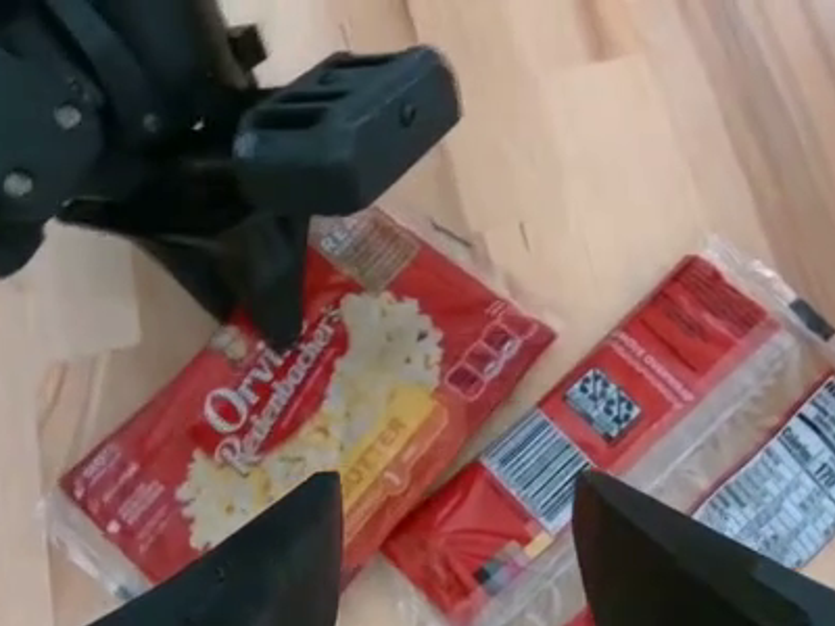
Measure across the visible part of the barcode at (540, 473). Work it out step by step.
True size ≈ 2.7 cm
Endpoints: (517, 497), (570, 444)
Size in pixels = √((570 - 517)² + (497 - 444)²) = 75 px
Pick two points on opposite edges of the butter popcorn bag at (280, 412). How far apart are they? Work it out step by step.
True size ≈ 10.0 cm
Endpoints: (210, 343), (394, 525)
Size in pixels = √((394 - 210)² + (525 - 343)²) = 259 px
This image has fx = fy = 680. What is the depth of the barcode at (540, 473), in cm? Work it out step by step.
Depth = focal length × true size / size in pixels = 680 × 2.7 / 75 = 24.5 cm
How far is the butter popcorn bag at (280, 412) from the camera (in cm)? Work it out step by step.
Depth = focal length × true size / size in pixels = 680 × 10.0 / 259 = 26.3 cm
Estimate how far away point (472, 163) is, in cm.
28.3
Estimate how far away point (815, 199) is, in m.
0.268
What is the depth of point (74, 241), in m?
0.286
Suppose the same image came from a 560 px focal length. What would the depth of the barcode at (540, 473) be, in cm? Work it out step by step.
Depth = focal length × true size / size in pixels = 560 × 2.7 / 75 = 20.2 cm
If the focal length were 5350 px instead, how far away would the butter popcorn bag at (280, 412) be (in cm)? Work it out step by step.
Depth = focal length × true size / size in pixels = 5350 × 10.0 / 259 = 206.6 cm
